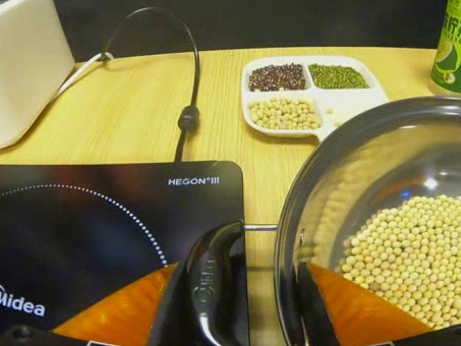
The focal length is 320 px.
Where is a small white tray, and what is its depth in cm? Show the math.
Position in the image: (338, 103)
Opposite edges: (241, 98), (387, 98)
Span in pixels = 387 − 241 = 146 px
True span ≈ 14.5 cm
Distance = focal length × true span / span in pixels = 320 × 14.5 / 146 = 31.8 cm
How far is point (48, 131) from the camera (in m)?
0.31
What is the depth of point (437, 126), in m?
0.19
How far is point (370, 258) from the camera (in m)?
0.17
